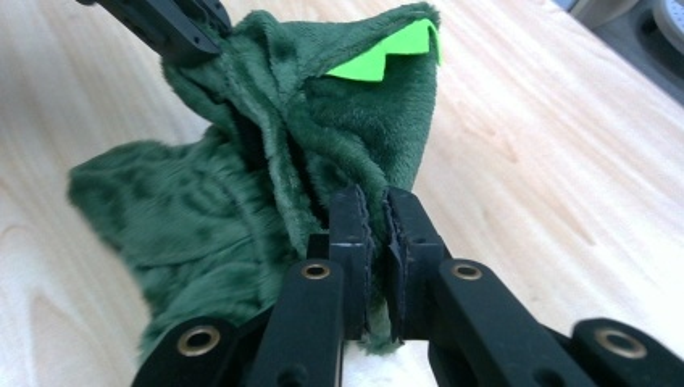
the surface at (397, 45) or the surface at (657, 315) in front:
The surface at (397, 45)
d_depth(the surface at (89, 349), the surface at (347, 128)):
3.2 centimetres
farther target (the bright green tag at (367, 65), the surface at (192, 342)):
The bright green tag at (367, 65)
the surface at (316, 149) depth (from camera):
12.1 centimetres
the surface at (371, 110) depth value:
12.3 centimetres
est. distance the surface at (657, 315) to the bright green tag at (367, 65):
23.4 centimetres
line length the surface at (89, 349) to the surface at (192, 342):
14.1 centimetres
